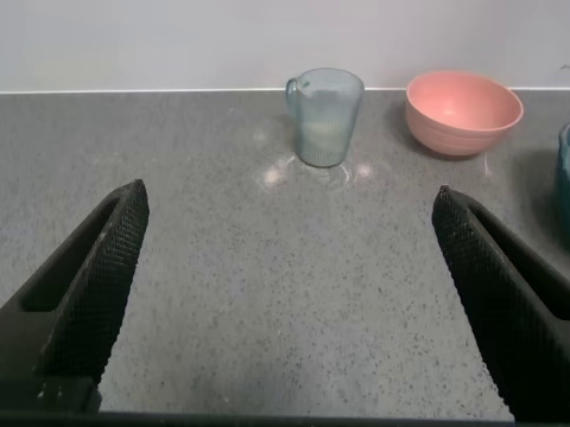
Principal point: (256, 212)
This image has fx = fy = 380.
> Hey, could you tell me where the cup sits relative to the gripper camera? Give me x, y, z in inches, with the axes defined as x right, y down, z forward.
3.3, -4.5, 18.2
